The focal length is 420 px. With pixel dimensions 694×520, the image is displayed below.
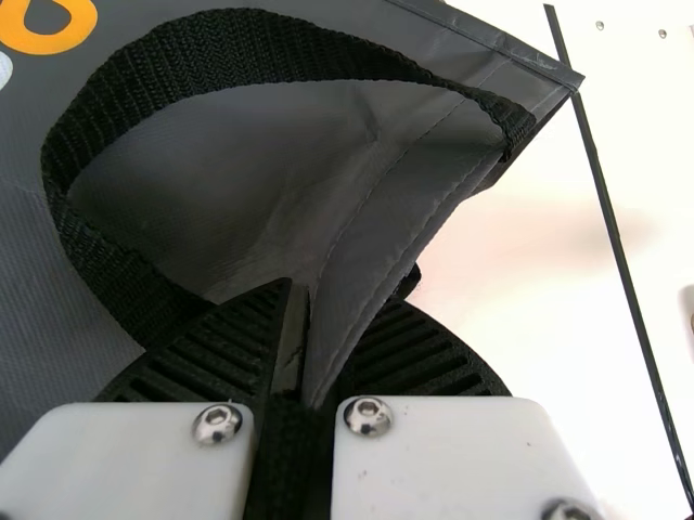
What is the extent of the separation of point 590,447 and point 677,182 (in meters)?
0.36

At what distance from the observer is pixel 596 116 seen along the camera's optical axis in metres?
0.50

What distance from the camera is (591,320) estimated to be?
434mm

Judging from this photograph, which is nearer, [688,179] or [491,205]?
[491,205]

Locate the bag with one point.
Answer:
(272, 142)

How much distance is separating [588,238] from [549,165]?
91 millimetres

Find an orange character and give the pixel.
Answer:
(49, 44)

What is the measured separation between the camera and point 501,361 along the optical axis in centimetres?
38.2

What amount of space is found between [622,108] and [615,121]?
28 mm

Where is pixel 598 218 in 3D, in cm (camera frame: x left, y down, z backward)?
(-28.0, -3.9, -46.9)

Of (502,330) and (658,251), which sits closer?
(502,330)

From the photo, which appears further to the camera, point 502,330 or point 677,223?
point 677,223

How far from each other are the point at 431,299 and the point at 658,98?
1.535ft

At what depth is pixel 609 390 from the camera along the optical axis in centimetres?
42.4

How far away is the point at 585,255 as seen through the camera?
449 mm

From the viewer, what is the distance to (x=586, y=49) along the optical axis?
20.53 inches

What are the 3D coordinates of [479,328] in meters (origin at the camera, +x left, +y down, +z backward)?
(-0.120, 0.068, -0.380)

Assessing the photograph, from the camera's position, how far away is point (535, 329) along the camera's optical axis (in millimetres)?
404

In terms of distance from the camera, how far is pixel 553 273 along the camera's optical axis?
0.43 m
